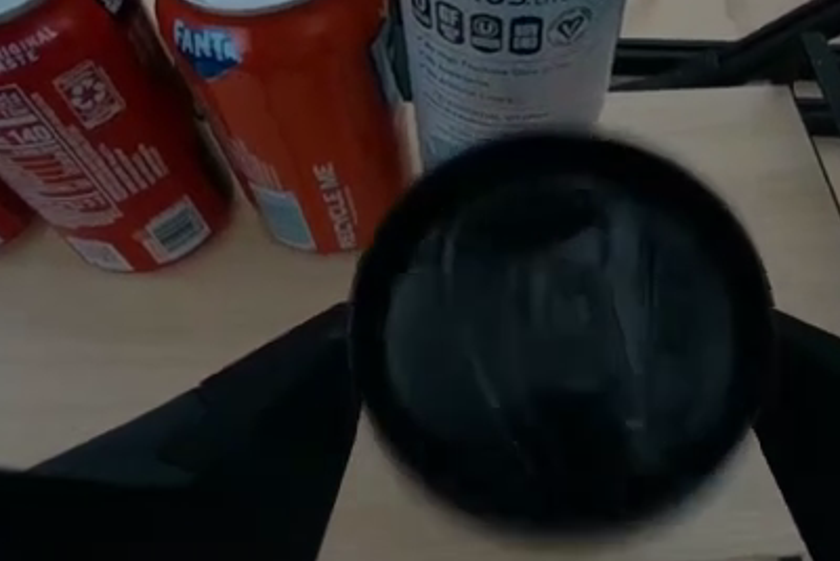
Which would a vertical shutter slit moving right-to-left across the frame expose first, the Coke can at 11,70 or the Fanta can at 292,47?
The Fanta can.
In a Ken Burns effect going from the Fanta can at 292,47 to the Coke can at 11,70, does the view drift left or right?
Left.
